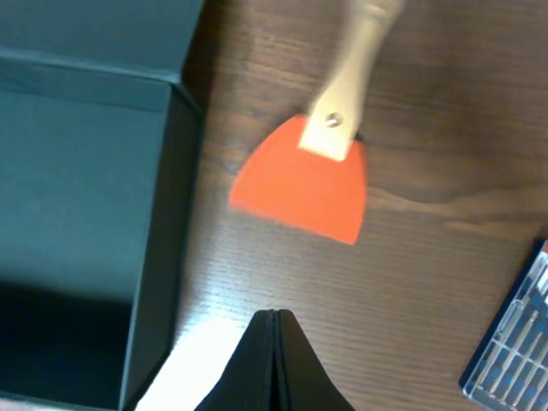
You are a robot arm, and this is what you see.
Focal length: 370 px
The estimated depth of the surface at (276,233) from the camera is 27 centimeters.
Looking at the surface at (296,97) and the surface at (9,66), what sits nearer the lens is the surface at (9,66).
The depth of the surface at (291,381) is 6 centimeters.
